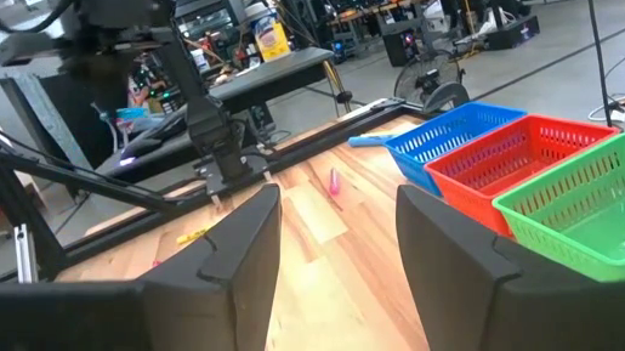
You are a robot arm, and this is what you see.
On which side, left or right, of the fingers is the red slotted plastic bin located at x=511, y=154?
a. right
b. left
a
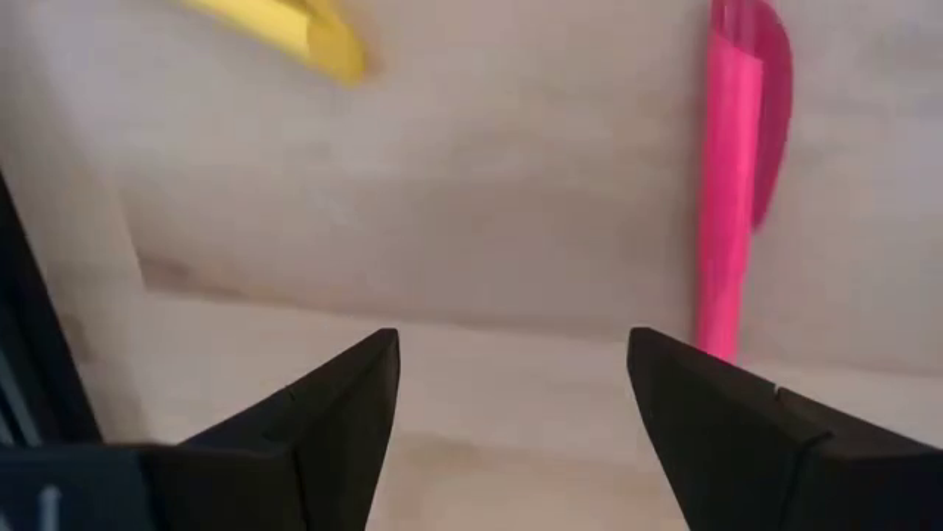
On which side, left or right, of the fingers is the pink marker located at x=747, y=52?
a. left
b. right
b
